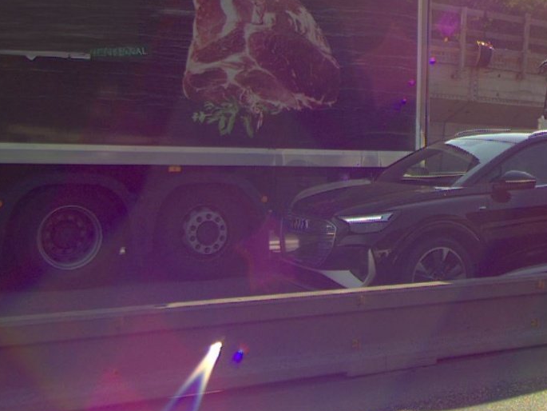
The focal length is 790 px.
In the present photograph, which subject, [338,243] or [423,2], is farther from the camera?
[423,2]

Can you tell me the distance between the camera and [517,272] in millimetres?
5593

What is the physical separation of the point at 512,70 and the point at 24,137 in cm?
1535

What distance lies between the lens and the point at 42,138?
7642 millimetres

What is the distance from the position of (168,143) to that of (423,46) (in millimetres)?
3230

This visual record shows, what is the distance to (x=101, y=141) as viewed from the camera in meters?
7.81

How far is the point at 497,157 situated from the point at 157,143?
367 centimetres

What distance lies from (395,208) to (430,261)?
51 centimetres

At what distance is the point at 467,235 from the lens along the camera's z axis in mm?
6500

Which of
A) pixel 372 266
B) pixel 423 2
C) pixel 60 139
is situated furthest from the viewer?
pixel 423 2

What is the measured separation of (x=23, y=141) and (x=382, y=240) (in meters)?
3.53

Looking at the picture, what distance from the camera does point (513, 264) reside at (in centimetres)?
571

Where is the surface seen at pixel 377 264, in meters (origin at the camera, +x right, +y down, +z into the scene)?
(0.86, 0.46, 6.41)

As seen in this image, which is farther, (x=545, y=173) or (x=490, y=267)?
(x=545, y=173)

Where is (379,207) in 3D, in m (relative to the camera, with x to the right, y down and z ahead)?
(0.89, 0.02, 6.44)

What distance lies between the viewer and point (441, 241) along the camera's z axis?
637cm

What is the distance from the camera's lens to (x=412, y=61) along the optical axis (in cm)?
873

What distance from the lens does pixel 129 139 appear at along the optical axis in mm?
7936

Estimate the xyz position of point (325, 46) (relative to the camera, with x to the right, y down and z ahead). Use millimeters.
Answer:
(594, -1697, 8685)

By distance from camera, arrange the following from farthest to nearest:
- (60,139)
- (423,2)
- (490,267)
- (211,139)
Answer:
(423,2), (211,139), (60,139), (490,267)

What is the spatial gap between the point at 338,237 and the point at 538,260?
180 cm

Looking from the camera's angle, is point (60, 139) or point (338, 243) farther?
point (60, 139)

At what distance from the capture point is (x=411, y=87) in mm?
9101
